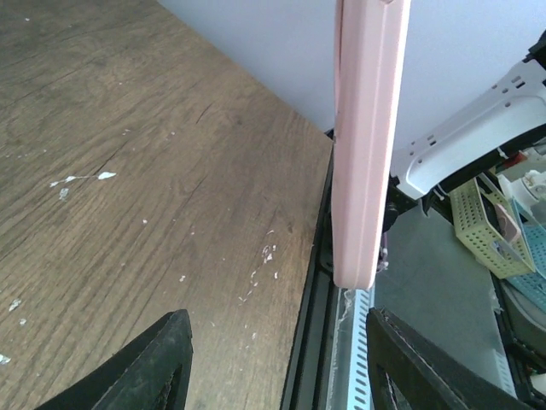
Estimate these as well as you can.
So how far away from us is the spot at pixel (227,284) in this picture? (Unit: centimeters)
Its depth is about 40 centimeters.

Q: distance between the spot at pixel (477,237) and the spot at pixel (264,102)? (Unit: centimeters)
Somewhere around 61 centimeters.

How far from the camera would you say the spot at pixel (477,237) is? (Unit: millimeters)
Maybe 816 millimeters.

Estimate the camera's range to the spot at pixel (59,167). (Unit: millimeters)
Maybe 355 millimeters.

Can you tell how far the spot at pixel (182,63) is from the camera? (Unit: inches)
23 inches from the camera.

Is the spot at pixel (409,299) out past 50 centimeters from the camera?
Yes.

